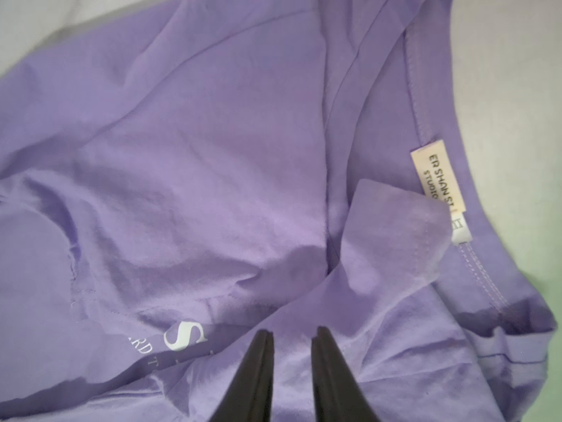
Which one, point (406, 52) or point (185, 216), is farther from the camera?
point (185, 216)

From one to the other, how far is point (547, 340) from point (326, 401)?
6.43 inches

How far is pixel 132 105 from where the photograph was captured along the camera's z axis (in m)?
0.154

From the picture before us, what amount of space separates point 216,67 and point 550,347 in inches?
10.35

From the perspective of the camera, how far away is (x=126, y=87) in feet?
0.501

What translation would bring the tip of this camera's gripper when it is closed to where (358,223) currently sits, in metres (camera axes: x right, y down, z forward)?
(0.039, -0.043, 0.036)

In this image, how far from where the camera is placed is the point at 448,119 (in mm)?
129

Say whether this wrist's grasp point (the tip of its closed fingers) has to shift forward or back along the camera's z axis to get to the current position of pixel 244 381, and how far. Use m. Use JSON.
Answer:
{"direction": "back", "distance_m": 0.027}

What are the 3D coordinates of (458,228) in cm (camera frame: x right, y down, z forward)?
(10.7, 1.0, 13.8)

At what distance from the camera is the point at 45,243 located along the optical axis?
18.3 cm

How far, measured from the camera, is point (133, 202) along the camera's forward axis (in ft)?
0.539

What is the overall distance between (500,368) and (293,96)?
0.208 m

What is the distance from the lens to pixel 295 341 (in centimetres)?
13.3

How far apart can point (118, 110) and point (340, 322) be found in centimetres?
18.2

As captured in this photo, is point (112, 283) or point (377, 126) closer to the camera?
point (377, 126)

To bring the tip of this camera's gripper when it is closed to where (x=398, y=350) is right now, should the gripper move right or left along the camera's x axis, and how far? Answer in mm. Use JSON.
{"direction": "right", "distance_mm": 70}

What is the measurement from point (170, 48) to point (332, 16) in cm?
9.7

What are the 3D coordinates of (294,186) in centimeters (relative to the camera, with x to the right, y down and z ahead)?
(0.9, -1.5, 14.8)

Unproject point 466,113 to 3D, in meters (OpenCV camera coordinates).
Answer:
(0.104, -0.051, 0.127)

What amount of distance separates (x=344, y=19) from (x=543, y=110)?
117 millimetres

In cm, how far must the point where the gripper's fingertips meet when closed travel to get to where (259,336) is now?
1.6

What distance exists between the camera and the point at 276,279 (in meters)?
0.162

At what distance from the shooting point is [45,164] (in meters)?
0.164

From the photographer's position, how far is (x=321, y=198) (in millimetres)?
147
